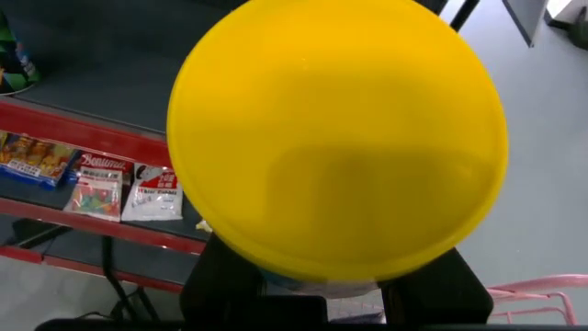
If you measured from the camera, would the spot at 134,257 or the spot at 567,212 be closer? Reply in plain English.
Comparing the spot at 134,257 and the spot at 567,212, the smaller distance from the camera belongs to the spot at 134,257.
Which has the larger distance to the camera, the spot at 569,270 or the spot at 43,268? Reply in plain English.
Comparing the spot at 569,270 with the spot at 43,268, the object at greater depth is the spot at 569,270.
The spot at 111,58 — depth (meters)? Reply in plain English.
The photo places the spot at 111,58 at a depth of 0.414 m.
